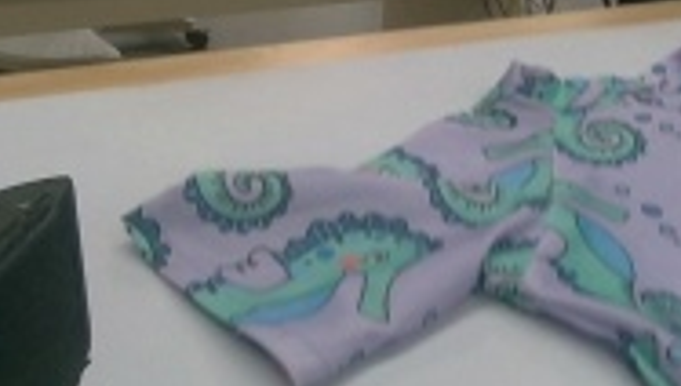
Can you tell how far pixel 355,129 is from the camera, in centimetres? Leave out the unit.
39.3
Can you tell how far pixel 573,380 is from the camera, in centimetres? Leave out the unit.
24.1
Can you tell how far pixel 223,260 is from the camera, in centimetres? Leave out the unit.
29.4
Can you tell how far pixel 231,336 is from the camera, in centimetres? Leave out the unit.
25.6
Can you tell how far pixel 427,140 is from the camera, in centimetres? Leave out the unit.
38.0
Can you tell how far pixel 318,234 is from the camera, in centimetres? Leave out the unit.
30.5
